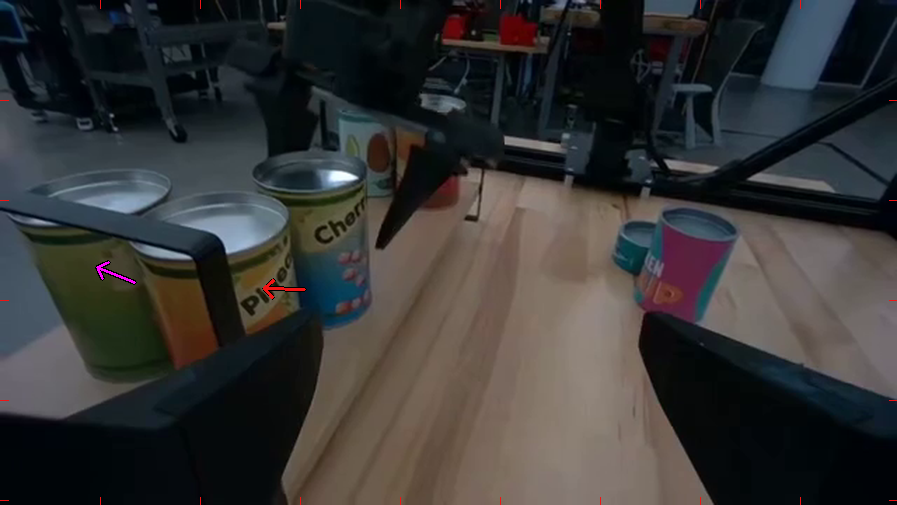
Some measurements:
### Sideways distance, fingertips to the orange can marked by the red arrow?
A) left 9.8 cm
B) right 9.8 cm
A)

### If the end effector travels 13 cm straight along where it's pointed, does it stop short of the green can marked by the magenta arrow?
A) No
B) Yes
A)

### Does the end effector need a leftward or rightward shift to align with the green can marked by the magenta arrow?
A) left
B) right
A)

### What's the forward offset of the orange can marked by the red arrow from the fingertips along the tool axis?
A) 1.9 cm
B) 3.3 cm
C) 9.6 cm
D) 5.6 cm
C)

